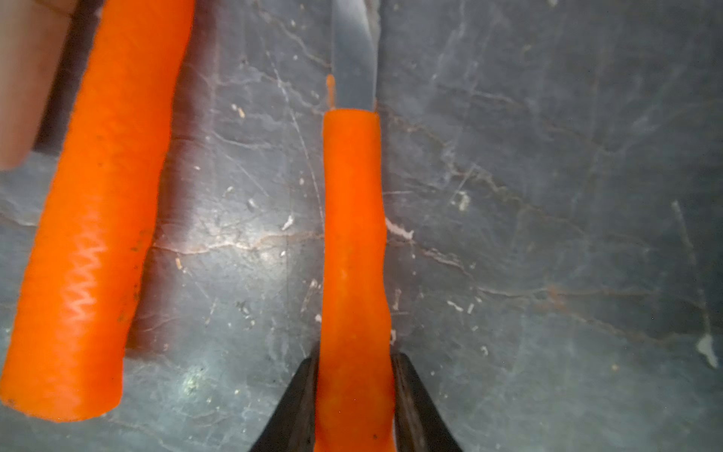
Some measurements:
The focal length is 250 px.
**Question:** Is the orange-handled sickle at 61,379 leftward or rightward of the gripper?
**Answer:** Left

